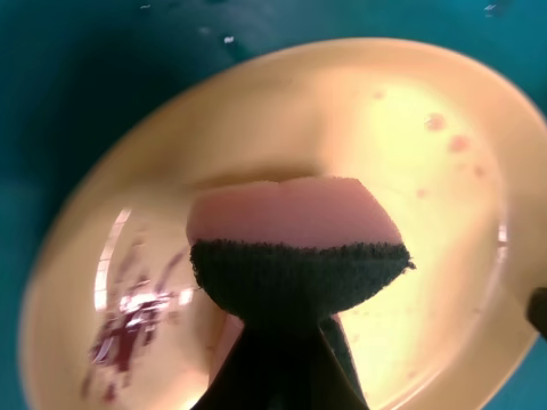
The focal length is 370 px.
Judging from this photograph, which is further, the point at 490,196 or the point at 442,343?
the point at 442,343

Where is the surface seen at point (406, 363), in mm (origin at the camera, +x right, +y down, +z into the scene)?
(63, 75, 174)

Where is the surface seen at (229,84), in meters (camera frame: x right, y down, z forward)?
(-0.012, -0.034, 0.106)

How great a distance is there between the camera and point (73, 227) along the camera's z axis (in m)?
0.110

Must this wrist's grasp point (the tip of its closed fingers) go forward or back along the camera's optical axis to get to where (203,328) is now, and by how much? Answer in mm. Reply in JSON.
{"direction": "forward", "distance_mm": 41}

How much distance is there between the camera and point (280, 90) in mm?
110

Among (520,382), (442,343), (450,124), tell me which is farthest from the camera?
(520,382)

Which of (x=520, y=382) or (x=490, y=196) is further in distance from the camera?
(x=520, y=382)

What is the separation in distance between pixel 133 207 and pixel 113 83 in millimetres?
36

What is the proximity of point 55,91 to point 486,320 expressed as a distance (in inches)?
7.84

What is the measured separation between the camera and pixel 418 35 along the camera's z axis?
11.5 centimetres

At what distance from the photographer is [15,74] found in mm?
92

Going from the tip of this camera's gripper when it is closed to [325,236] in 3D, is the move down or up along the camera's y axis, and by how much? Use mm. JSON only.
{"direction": "up", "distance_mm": 27}

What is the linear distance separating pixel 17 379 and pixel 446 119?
17.2cm

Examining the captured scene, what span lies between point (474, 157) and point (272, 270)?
0.352ft

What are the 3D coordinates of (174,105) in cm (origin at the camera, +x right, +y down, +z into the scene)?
(-2.8, -2.8, 10.4)

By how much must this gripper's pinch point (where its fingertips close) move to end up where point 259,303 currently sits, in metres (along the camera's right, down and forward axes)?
(-0.004, -0.013, -0.018)

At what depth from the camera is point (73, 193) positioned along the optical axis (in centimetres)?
10.7

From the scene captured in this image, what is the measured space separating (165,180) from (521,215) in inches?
5.90

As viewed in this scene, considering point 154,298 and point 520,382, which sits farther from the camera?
point 520,382

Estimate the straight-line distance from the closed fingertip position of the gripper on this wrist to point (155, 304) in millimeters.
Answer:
52

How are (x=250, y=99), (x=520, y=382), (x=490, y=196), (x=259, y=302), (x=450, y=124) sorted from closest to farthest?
1. (x=259, y=302)
2. (x=250, y=99)
3. (x=450, y=124)
4. (x=490, y=196)
5. (x=520, y=382)

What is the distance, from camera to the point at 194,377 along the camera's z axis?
141 millimetres

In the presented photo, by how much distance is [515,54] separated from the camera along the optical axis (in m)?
0.127

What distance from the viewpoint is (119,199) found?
0.111 m

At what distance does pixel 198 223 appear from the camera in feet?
0.289

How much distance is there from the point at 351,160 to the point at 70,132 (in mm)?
85
